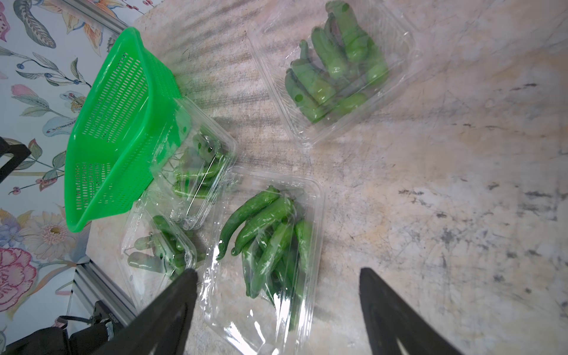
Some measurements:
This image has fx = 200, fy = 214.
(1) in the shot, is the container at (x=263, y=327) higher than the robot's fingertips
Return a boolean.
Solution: False.
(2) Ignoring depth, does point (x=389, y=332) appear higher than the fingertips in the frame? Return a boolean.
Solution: False.
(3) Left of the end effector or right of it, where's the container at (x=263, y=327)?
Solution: Pretty sure it's left.
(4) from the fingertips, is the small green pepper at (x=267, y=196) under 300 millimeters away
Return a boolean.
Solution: True
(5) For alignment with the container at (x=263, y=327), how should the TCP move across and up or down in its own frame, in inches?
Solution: The alignment correction needed for the container at (x=263, y=327) in gripper coordinates is 0.8 inches left and 7.9 inches down.
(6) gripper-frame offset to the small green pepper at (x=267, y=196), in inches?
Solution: The gripper should go 0.5 inches left, 1.8 inches down and 5.5 inches forward.
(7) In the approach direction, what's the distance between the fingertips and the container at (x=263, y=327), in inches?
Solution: About 3.3 inches.
